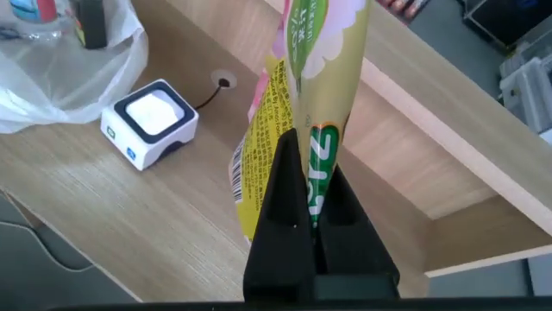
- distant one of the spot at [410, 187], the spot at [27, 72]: the spot at [410, 187]
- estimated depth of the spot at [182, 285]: 15.2in
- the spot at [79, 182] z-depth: 15.5in
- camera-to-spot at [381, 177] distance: 25.7in
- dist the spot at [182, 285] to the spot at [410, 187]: 20.1in
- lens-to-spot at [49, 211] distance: 14.2in
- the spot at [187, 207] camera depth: 17.4in
